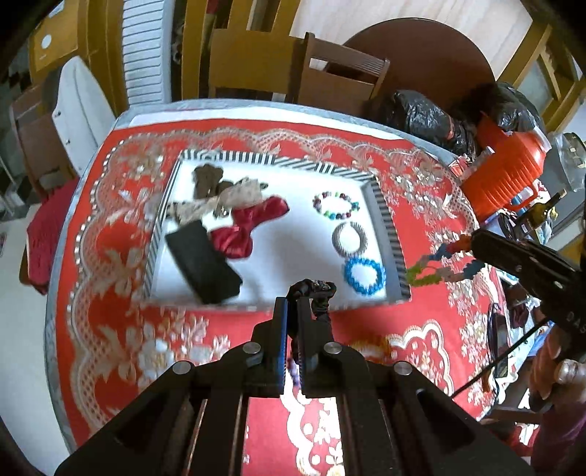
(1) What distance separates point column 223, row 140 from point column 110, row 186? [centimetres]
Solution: Roughly 22.2 cm.
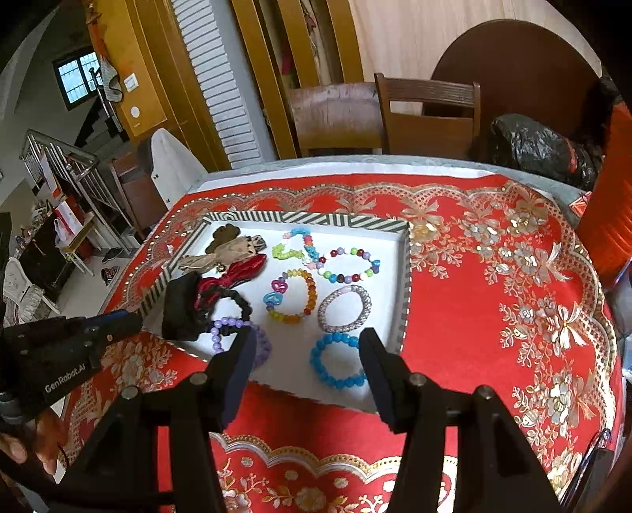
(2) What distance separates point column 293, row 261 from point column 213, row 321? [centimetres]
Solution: Roughly 13.1 cm.
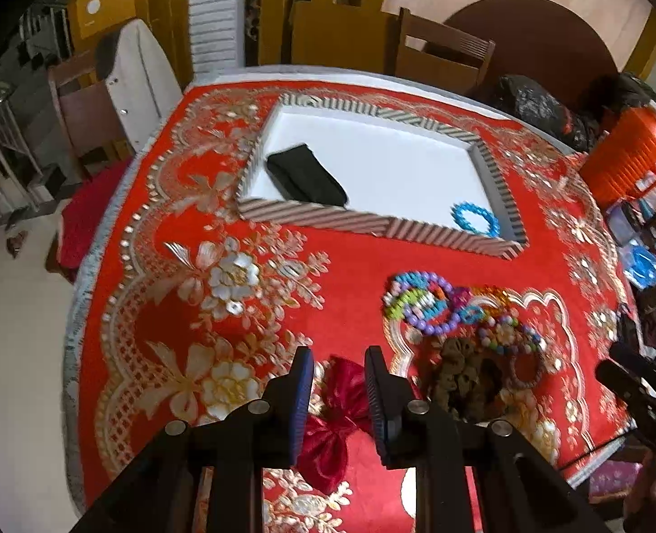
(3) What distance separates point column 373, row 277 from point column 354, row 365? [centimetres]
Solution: Roughly 9.1 cm.
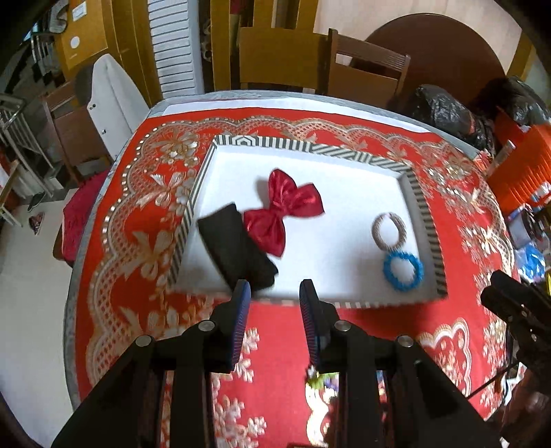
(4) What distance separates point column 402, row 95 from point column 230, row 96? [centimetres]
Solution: Roughly 78.4 cm.
